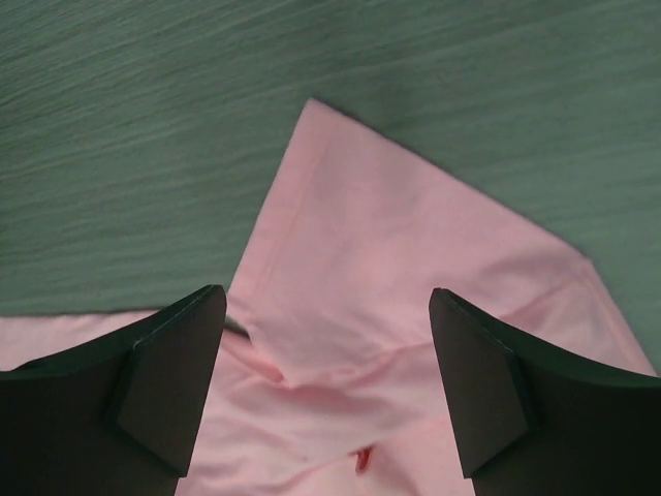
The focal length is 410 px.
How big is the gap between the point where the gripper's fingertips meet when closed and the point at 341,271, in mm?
127

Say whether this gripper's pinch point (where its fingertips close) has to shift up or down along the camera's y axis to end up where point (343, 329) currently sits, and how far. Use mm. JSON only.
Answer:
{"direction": "down", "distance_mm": 40}

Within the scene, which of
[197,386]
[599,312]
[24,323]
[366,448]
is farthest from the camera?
[24,323]

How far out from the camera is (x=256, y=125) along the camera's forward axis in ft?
0.854

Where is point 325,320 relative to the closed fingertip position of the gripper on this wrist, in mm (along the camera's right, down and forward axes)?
(-2, 35, 142)

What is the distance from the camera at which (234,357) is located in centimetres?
32.4

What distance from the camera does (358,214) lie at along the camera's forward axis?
26.0 centimetres

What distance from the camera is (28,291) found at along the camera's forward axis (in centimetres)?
36.7

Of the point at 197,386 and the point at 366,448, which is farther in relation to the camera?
the point at 366,448

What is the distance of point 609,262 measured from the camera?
0.231 metres

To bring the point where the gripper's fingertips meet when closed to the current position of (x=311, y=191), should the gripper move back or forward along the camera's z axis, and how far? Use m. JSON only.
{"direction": "forward", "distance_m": 0.115}

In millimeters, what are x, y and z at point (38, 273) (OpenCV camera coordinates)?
(-261, 23, 356)

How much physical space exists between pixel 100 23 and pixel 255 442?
1.113 feet

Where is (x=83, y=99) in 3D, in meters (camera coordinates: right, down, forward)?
(-0.179, -0.106, 0.288)

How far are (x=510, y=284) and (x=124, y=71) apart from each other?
29.0cm

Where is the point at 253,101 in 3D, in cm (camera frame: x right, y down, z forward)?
(-5.0, -9.2, 25.5)

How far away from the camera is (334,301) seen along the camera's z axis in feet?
0.935

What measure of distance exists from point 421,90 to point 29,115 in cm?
29.2

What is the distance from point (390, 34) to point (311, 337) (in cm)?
20.5

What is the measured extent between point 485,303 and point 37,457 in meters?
0.243

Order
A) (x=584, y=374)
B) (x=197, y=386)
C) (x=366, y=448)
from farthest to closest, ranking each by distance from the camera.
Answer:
(x=366, y=448), (x=197, y=386), (x=584, y=374)

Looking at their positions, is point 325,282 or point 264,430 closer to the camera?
point 325,282

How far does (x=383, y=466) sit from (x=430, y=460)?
0.038m

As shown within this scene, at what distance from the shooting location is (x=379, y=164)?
24.7 cm

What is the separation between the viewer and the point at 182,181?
11.33 inches

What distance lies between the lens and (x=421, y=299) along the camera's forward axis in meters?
0.267
